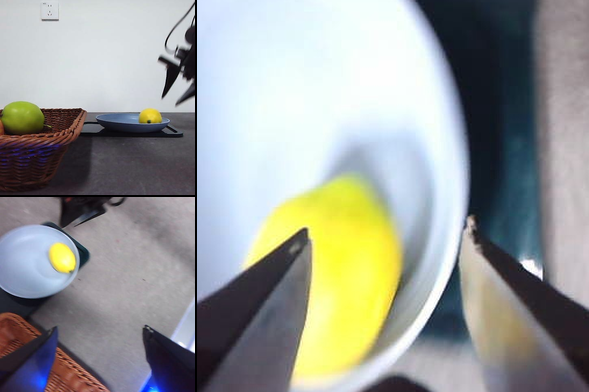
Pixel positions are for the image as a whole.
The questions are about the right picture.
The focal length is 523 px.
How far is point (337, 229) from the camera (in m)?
0.172
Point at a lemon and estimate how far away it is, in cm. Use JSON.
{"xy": [338, 270], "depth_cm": 17.2}
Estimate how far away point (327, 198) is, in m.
0.181
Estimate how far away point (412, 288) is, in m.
0.194
